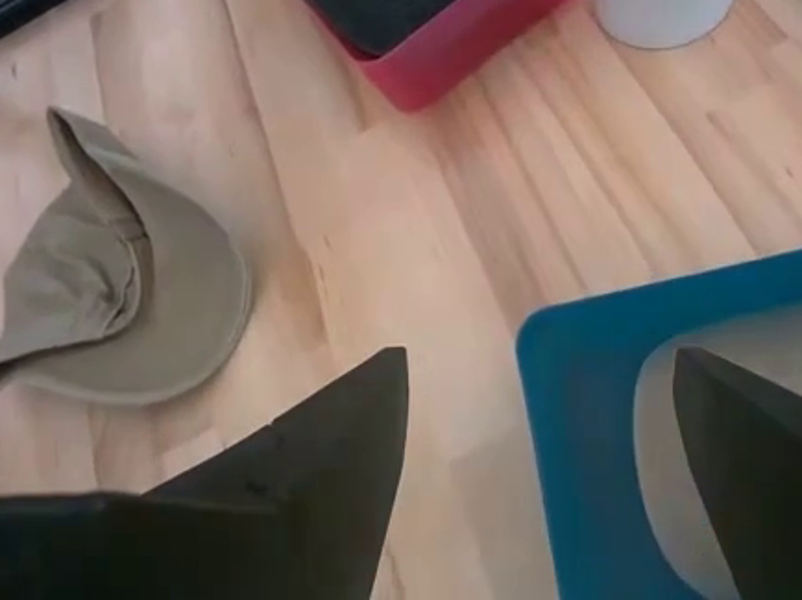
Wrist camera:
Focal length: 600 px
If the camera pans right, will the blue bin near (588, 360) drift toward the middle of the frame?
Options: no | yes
yes
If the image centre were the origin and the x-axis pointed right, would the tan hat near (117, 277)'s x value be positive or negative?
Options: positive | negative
negative
